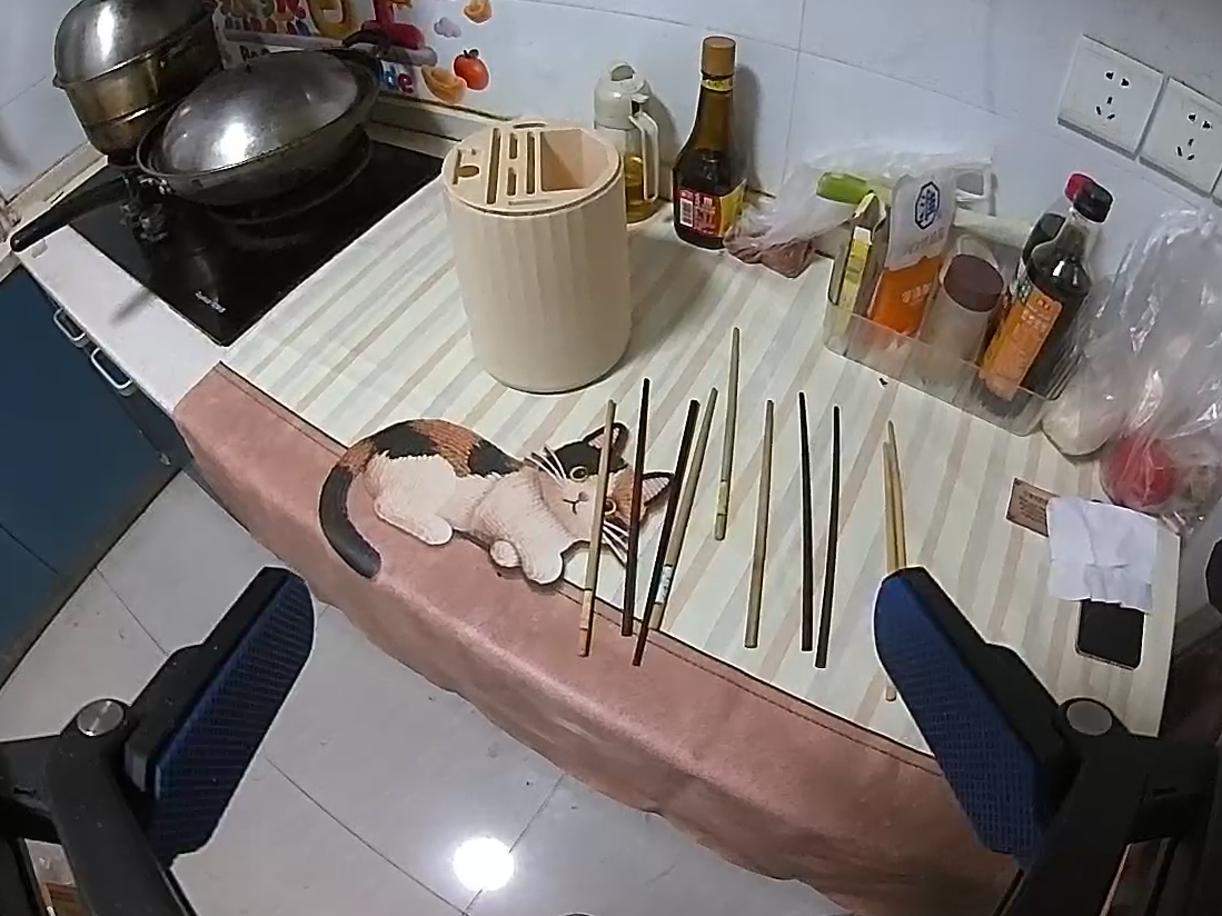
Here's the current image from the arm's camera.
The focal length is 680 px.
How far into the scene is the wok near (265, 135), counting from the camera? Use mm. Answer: About 711 mm
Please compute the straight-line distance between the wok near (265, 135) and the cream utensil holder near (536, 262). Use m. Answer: About 0.447 m
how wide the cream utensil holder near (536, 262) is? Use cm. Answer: About 14.2 cm
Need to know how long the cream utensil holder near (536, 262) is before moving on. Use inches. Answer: About 9.8 in
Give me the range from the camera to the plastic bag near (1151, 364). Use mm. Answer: About 446 mm
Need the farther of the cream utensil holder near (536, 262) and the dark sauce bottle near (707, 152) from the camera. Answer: The dark sauce bottle
